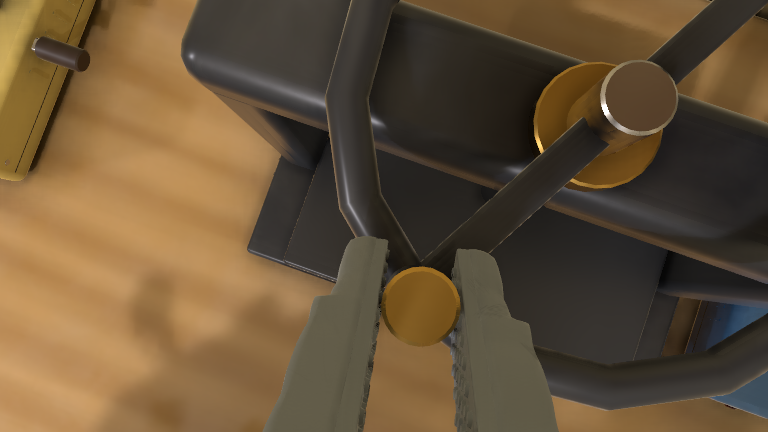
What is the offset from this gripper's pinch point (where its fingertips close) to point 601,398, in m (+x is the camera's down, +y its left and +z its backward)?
(0.038, -0.054, -0.005)

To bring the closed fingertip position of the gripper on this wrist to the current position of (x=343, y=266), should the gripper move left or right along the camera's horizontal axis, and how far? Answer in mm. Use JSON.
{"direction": "left", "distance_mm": 20}

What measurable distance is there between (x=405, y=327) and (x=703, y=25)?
13.6cm

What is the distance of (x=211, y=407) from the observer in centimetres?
46.1

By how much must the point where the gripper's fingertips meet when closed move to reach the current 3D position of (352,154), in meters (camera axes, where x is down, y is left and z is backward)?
(-0.034, 0.020, -0.011)

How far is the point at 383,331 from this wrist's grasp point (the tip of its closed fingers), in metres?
0.31

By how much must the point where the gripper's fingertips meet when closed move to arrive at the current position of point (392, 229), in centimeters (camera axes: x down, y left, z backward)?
(-1.1, 0.7, -1.1)

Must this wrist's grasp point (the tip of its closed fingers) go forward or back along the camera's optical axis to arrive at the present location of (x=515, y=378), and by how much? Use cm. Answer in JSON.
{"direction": "back", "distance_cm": 6.0}

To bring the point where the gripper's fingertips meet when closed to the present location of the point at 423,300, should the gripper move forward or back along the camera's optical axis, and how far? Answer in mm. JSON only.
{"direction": "back", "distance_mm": 35}

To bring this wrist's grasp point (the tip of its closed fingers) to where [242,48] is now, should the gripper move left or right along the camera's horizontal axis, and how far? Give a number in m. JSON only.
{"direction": "left", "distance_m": 0.062}

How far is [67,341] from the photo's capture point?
0.47m

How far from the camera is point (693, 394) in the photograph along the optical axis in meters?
0.17

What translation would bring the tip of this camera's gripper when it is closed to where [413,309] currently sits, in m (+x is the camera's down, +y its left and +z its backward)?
(0.006, 0.003, 0.035)

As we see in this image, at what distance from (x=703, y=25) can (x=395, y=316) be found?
0.446ft

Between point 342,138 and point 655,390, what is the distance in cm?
11.9

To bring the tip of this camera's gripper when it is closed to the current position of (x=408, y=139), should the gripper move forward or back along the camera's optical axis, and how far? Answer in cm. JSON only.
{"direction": "forward", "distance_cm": 4.7}

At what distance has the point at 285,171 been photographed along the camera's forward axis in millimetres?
448

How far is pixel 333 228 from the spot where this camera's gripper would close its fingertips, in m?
0.24

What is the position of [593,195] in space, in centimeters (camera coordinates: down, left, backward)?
(-0.7, -7.5, -20.9)

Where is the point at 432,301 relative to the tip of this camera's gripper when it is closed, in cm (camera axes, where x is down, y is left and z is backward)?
(0.4, -0.1, 3.5)
